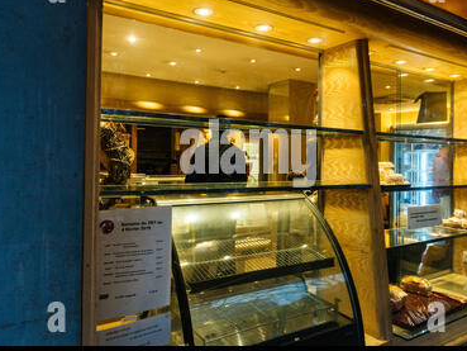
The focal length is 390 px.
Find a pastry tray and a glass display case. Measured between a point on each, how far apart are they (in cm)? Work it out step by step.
Pastry tray: at (422, 308), depth ≈ 177.9 cm
Glass display case: at (256, 271), depth ≈ 128.1 cm
Difference in the image plane ≈ 82.7 cm
Depth difference = 177.9 − 128.1 = 49.8 cm
Total distance = √(difference in the image plane² + depth difference²) = √(82.7² + 49.8²) = 96.5 cm
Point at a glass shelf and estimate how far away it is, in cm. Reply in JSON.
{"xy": [217, 188], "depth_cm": 120.5}
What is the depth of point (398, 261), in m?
2.108
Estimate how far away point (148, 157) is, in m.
1.390
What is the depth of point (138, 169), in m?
1.375
